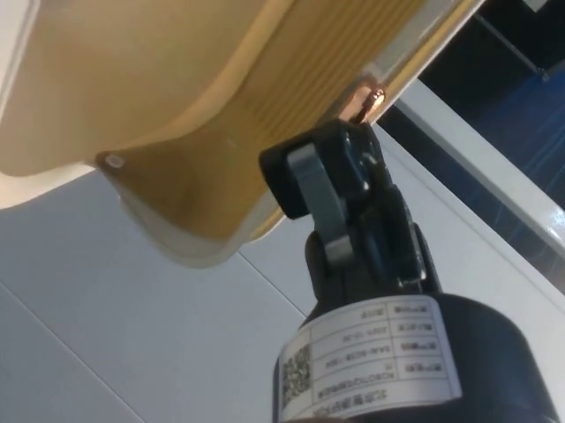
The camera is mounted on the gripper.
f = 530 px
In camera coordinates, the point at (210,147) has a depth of 0.43 m.
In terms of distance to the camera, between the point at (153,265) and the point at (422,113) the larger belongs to the point at (422,113).
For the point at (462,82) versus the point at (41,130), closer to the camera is the point at (41,130).
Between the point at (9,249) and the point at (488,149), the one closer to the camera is the point at (9,249).
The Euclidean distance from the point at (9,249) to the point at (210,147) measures 0.97 m.
